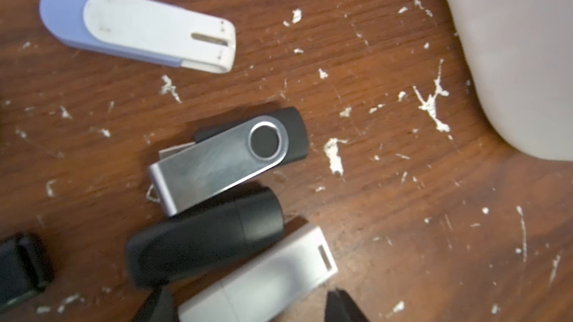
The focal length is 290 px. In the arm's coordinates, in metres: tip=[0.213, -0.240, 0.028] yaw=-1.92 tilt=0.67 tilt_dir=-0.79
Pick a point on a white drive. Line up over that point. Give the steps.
White drive: at (258, 289)
Where the gripper would land: (247, 286)
Offset right in the picture ≈ 0.004 m
Offset up in the picture ≈ -0.001 m
Picture right, in the arm's axes = (cos(yaw), sin(yaw)) = (cos(-1.92), sin(-1.92)) = (-0.342, -0.940)
Picture up, in the arm's axes = (-sin(yaw), cos(yaw)) = (0.940, -0.342)
Move = offset right × picture right + offset up × picture up = 0.004 × (-0.342, -0.940) + (-0.001) × (0.940, -0.342) = (-0.002, -0.003) m
Target = tip + move = (0.213, -0.240) + (-0.002, -0.003) = (0.211, -0.243) m
Length of the move = √((-0.002)² + (-0.003)²) = 0.004 m
Already lined up (within 0.02 m)? 0.004 < 0.02, so yes
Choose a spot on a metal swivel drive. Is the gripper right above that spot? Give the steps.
Metal swivel drive: at (227, 157)
Where the gripper would land: (247, 286)
Offset right in the picture ≈ -0.008 m
Offset up in the picture ≈ 0.040 m
Picture right, in the arm's axes = (cos(yaw), sin(yaw)) = (cos(-1.92), sin(-1.92)) = (-0.342, -0.940)
Picture up, in the arm's axes = (-sin(yaw), cos(yaw)) = (0.940, -0.342)
Move = offset right × picture right + offset up × picture up = -0.008 × (-0.342, -0.940) + 0.040 × (0.940, -0.342) = (0.040, -0.006) m
Target = tip + move = (0.213, -0.240) + (0.040, -0.006) = (0.253, -0.246) m
Length of the move = √(0.040² + (-0.006)²) = 0.040 m
Lined up (within 0.02 m)? 0.040 ≥ 0.02, so no
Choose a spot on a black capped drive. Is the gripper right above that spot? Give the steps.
Black capped drive: at (203, 244)
Where the gripper would land: (247, 286)
Offset right in the picture ≈ -0.015 m
Offset up in the picture ≈ 0.015 m
Picture right, in the arm's axes = (cos(yaw), sin(yaw)) = (cos(-1.92), sin(-1.92)) = (-0.342, -0.940)
Picture up, in the arm's axes = (-sin(yaw), cos(yaw)) = (0.940, -0.342)
Move = offset right × picture right + offset up × picture up = -0.015 × (-0.342, -0.940) + 0.015 × (0.940, -0.342) = (0.019, 0.009) m
Target = tip + move = (0.213, -0.240) + (0.019, 0.009) = (0.232, -0.231) m
Length of the move = √(0.019² + 0.009²) = 0.021 m
Lined up (within 0.02 m)? 0.021 ≥ 0.02, so no
